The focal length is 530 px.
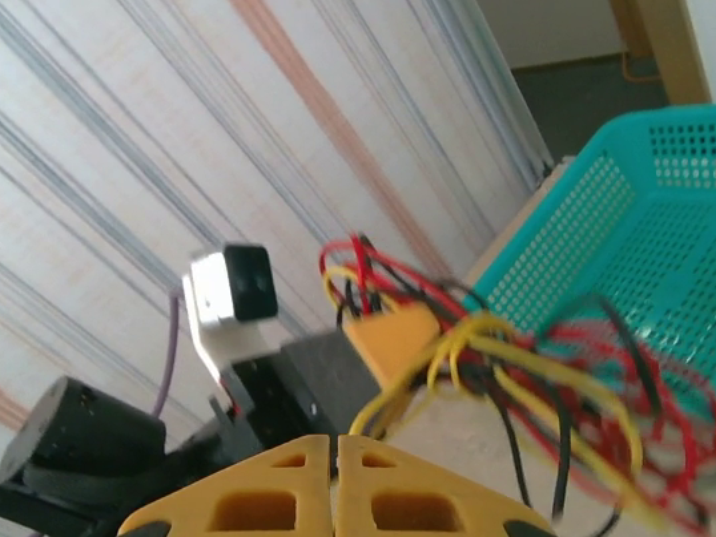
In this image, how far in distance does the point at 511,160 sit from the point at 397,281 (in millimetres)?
703

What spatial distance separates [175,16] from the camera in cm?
57.4

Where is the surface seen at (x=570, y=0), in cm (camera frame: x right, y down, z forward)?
(94.1, -119.2, 236.2)

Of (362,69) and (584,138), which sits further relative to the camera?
(584,138)

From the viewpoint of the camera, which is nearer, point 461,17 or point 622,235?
point 622,235

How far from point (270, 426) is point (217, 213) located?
1.503 feet

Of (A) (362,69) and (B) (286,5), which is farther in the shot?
(A) (362,69)

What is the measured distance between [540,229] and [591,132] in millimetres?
1819

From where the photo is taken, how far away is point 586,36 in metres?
2.456

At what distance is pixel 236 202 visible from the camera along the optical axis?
0.655m

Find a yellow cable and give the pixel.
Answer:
(423, 360)

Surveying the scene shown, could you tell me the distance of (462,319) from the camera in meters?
0.227

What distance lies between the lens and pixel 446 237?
844mm

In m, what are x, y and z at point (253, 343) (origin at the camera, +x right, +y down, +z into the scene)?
(-0.055, 0.040, 0.274)

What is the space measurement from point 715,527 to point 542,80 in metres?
2.728

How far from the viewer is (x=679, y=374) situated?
499 millimetres

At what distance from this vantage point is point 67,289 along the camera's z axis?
57.2 centimetres

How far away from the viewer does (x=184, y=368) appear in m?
0.662
